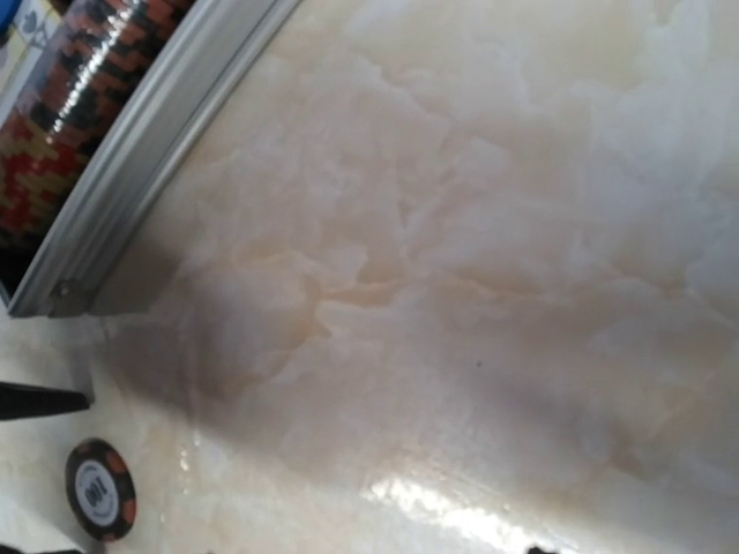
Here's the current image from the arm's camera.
The spot at (614, 75) closer than the spot at (112, 366)?
a. Yes
b. No
a. Yes
What distance is the spot at (77, 178) from the camera at?
a. 0.080 meters
b. 0.178 meters
c. 0.120 meters
b. 0.178 meters
From this vantage point, how far off is the spot at (191, 309)?
a. 0.304 meters
b. 0.190 meters
b. 0.190 meters
Depth to the spot at (506, 432), please.
a. 0.144 meters
b. 0.263 meters
a. 0.144 meters
What's the z-distance of the spot at (96, 356) from the camera?
a. 0.212 meters
b. 0.702 meters
c. 0.116 meters
d. 0.386 meters
a. 0.212 meters
